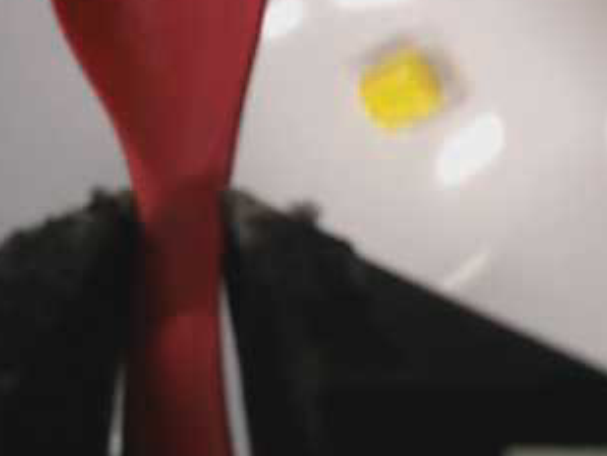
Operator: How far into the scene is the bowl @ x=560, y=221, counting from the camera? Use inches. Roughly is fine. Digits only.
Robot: 11
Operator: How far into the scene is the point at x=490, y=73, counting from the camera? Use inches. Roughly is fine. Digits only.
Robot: 12
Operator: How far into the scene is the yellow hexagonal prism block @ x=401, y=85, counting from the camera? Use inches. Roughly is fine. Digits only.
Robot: 12
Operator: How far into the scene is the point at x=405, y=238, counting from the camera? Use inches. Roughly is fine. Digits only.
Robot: 12
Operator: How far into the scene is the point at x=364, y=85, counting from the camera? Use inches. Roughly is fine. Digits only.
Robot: 12
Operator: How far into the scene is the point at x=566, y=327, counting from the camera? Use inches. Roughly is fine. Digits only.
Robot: 11
